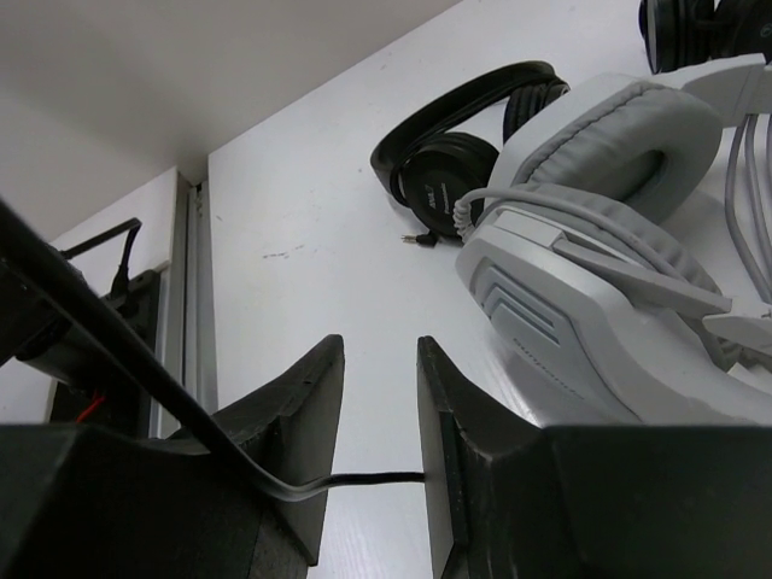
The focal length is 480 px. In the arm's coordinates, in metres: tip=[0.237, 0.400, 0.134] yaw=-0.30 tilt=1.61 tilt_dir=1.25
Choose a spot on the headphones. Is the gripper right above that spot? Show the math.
Headphones: at (427, 165)
Going straight down, the gripper lands at: (477, 474)
Error right in the image ≈ 0.005 m, ignoring height (the point only appears left of the landing spot because of the viewpoint)
Error up in the image ≈ 0.166 m
Image right, in the arm's axes = (cos(yaw), sin(yaw)) = (cos(-0.30), sin(-0.30)) = (0.955, -0.296)
Image up, in the arm's axes = (-sin(yaw), cos(yaw)) = (0.296, 0.955)
Move = error right × image right + error up × image up = 0.005 × (0.955, -0.296) + 0.166 × (0.296, 0.955) = (0.054, 0.157) m
Target = tip + move = (0.237, 0.400) + (0.054, 0.157) = (0.291, 0.557) m
Distance to move = √(0.054² + 0.157²) = 0.166 m
Lined up (within 0.02 m)? 0.166 ≥ 0.02, so no
